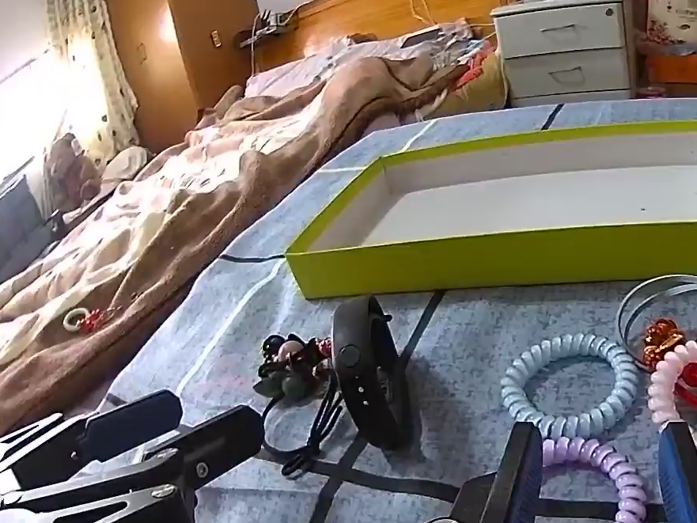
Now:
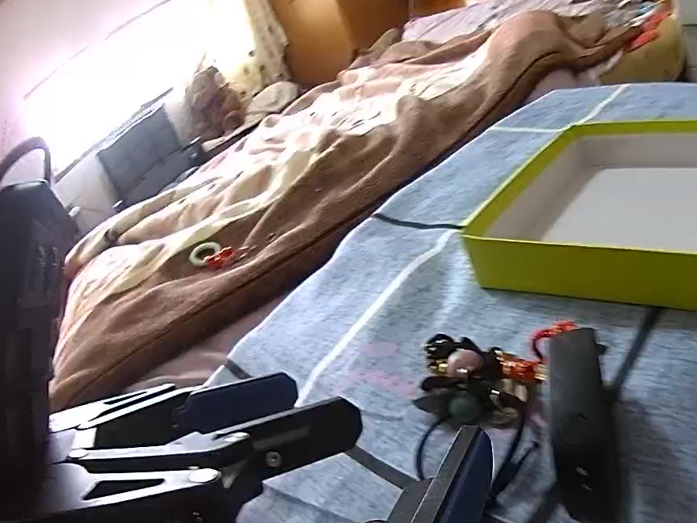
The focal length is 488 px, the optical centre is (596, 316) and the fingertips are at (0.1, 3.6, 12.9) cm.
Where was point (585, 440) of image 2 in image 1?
[349, 365]
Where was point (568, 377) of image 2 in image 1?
[347, 333]
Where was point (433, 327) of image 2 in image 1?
[269, 335]
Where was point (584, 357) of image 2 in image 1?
[360, 315]
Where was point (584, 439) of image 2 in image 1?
[348, 364]
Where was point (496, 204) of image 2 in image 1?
[313, 229]
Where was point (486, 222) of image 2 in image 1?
[305, 244]
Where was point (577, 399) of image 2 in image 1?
[350, 341]
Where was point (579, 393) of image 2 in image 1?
[353, 339]
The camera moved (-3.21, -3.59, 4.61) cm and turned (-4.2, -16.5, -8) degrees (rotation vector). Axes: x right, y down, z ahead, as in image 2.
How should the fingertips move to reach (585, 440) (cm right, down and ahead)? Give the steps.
Same point in image 1: (349, 365)
Lens distortion: noticeable, but triangulation still works here
Corrected for the turn = (349, 365) rotated by (4.2, 16.5, 8) degrees = (505, 304)
Disparity in y = 304 − 440 = -136 px
Pixels from centre = 304 − 316 = -12 px
Depth = (focal length × move down − pixels from centre × move ahead) ÷ disparity = (488 × (-3.59) − (-12) × 4.61) ÷ (-136) = (-1751.92 − (-55.32)) ÷ (-136) = -1696.6 ÷ (-136) = 12.5 cm
Right of the camera = (x − centre x) × depth ÷ focal length = (585 − 596) × 12.5 ÷ 488 = -0.3 cm
Down from the camera = (y − centre y) × depth ÷ focal length = (440 − 316) × 12.5 ÷ 488 = 3.2 cm
Offset = (right, down, depth) − fingertips = (-0.3, 3.2, 12.5) − (0.1, 3.6, 12.9) = (-0.4, -0.4, -0.4) cm
Between the fingers? yes
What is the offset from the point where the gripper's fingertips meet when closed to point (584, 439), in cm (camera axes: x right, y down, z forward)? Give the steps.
Same point in image 1: (348, 364)
Lens distortion: noticeable, but triangulation still works here
Corrected for the turn = (348, 364) rotated by (4.2, 16.5, 8) degrees = (505, 303)
Disparity in y = 303 − 439 = -136 px
Pixels from centre = 303 − 316 = -13 px
Depth = (focal length × move down − pixels from centre × move ahead) ÷ disparity = (488 × (-3.59) − (-13) × 4.61) ÷ (-136) = (-1751.92 − (-59.93)) ÷ (-136) = -1691.99 ÷ (-136) = 12.4 cm
Right of the camera = (x − centre x) × depth ÷ focal length = (584 − 596) × 12.4 ÷ 488 = -0.3 cm
Down from the camera = (y − centre y) × depth ÷ focal length = (439 − 316) × 12.4 ÷ 488 = 3.1 cm
Offset = (right, down, depth) − fingertips = (-0.3, 3.1, 12.4) − (0.1, 3.6, 12.9) = (-0.4, -0.5, -0.5) cm
Between the fingers? yes
